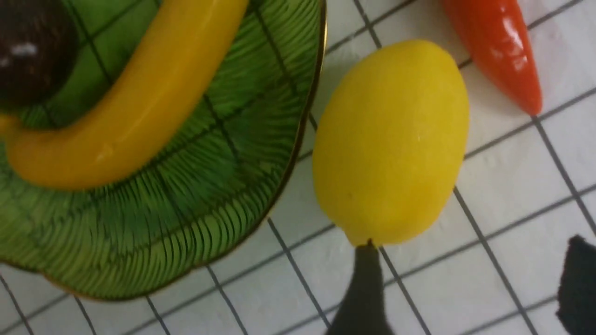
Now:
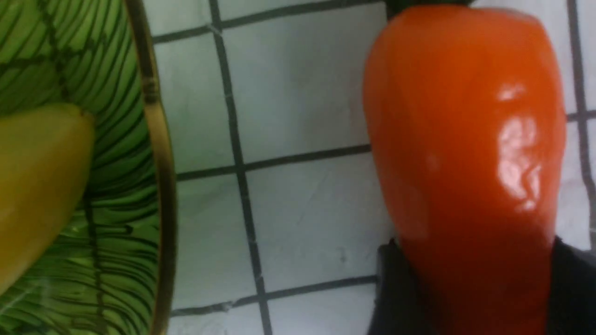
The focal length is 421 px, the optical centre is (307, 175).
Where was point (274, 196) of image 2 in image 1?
out of view
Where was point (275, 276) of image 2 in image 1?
[381, 24]
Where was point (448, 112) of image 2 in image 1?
out of view
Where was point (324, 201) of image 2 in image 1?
out of view
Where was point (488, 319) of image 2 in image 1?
out of view
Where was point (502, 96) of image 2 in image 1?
out of view
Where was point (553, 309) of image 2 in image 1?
out of view
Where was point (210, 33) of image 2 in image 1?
out of view
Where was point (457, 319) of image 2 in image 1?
out of view
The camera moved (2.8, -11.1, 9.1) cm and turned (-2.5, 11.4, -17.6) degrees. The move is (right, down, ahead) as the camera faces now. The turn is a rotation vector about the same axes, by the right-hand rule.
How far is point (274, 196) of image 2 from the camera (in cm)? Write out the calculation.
In image 1: out of view, so can't triangulate
Depth by eye ≈ 12.9 cm
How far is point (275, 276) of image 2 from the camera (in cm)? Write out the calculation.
In image 1: (381, 24)
Lens distortion: small
Without the rotation = (381, 24) rotated by (2.5, -11.4, 17.6) degrees = (343, 24)
Parallax in y = 24 - 276 = -252 px
Pixels from centre = 24 - 175 = -151 px
Depth = (focal length · move down - pixels from centre · move ahead) / parallax = (421 · (-11.1) - (-151) · 9.1) / (-252) = (-4673.1 - (-1374.1)) / (-252) = -3299 / (-252) = 13.1 cm
